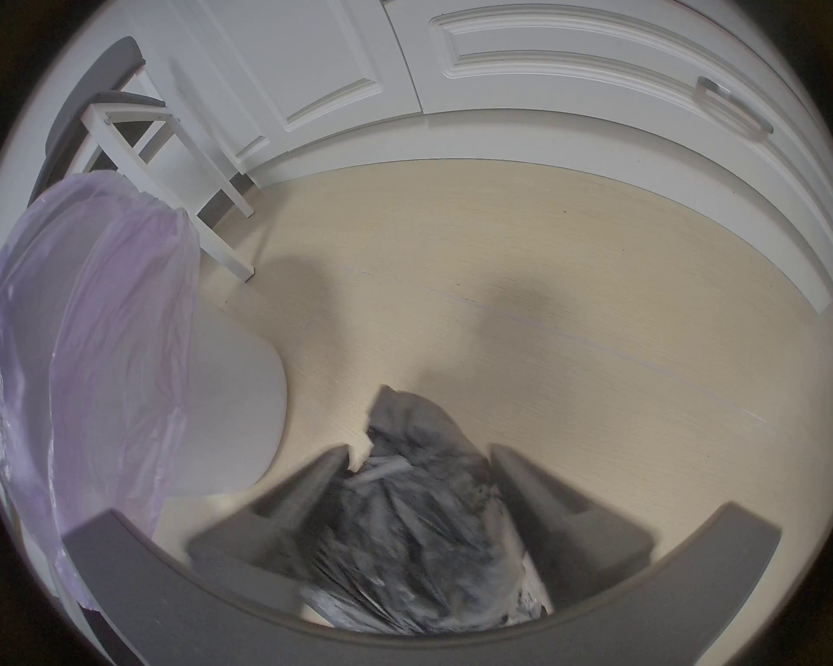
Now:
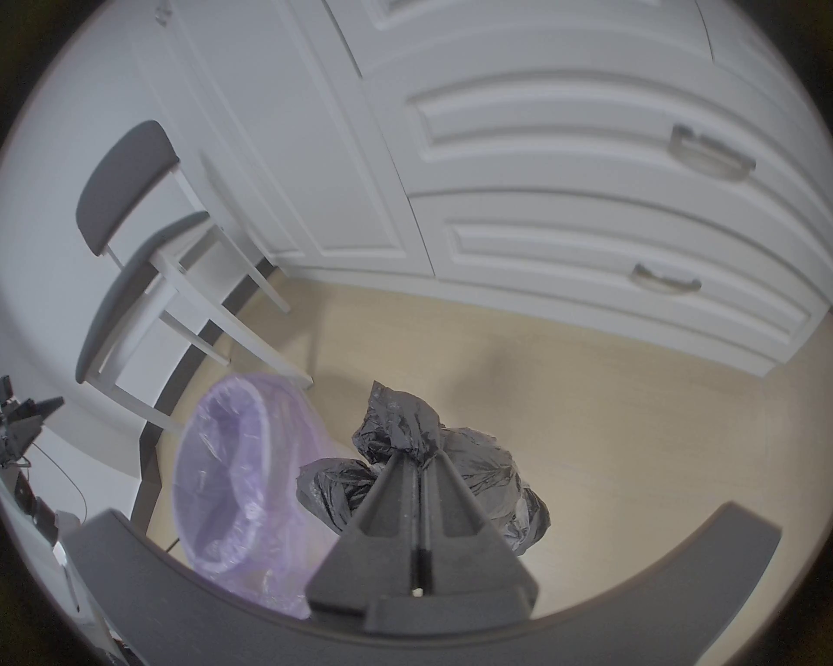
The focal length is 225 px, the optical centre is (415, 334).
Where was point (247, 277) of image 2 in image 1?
[220, 192]
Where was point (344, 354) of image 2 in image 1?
[297, 233]
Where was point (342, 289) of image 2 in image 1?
[312, 178]
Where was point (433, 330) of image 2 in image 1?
[418, 186]
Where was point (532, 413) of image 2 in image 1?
[589, 277]
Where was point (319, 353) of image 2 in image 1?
[270, 241]
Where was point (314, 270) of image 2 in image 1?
[283, 164]
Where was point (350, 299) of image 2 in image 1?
[319, 183]
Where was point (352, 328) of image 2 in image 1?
[313, 207]
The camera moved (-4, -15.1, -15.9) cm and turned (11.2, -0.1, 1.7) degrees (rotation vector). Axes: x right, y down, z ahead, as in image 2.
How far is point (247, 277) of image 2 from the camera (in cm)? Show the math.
In image 1: (220, 192)
Lens distortion: too large to triangulate
Depth by eye ≈ 93.5 cm
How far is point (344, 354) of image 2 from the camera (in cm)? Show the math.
In image 1: (297, 233)
Lens distortion: too large to triangulate
Depth by eye ≈ 54.0 cm
